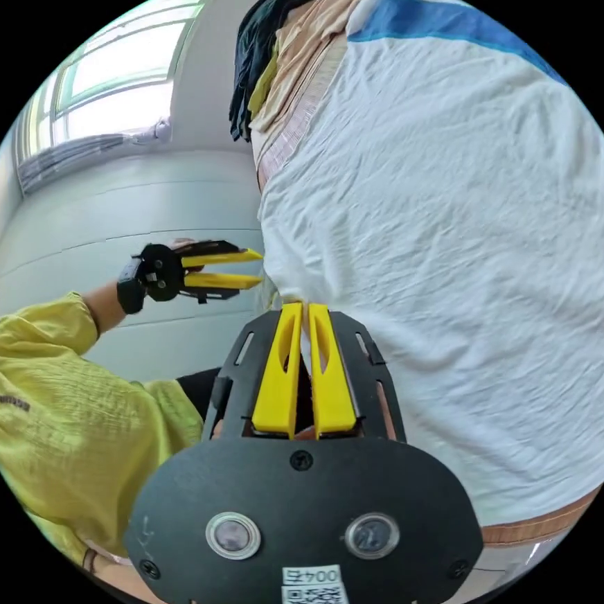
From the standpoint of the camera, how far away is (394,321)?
0.513ft

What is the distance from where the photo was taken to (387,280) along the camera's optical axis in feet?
0.54

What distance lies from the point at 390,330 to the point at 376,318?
0.70 inches

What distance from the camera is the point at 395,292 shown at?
0.16m

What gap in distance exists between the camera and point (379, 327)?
0.17 m

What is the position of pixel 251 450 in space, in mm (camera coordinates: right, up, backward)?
(-15, -42, -44)

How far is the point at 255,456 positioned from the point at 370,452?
0.108ft

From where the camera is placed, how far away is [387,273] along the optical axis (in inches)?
6.47

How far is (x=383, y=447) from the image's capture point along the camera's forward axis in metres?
0.04

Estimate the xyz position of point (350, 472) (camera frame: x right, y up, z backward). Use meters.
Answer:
(0.013, -0.046, -0.039)

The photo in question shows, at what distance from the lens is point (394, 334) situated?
6.08 inches

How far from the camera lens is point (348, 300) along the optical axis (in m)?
0.19

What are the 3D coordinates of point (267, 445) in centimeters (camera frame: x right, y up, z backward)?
(-1.0, -4.1, -4.6)

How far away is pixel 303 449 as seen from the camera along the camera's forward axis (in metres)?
0.04
